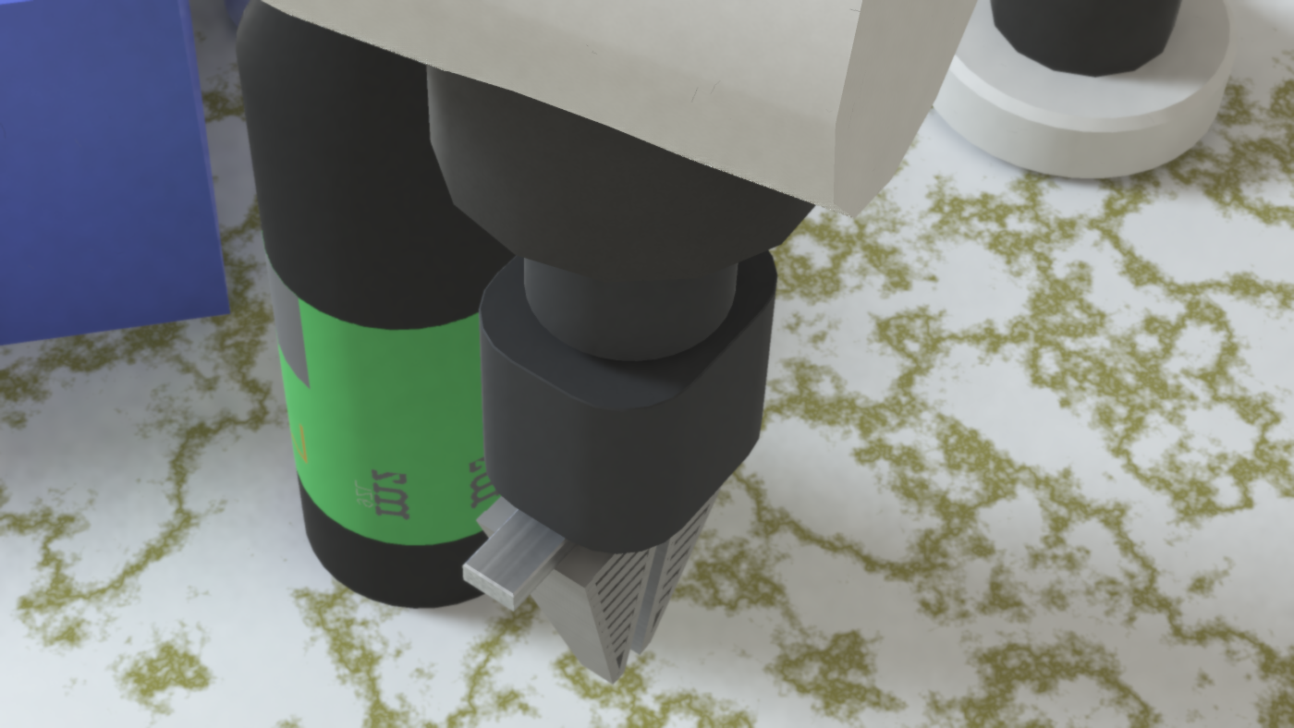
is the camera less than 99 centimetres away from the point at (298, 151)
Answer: yes
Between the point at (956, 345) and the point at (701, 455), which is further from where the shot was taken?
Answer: the point at (956, 345)
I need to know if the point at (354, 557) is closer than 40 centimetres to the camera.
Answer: no
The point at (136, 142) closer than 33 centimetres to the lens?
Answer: no
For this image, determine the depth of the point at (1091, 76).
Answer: 94 centimetres
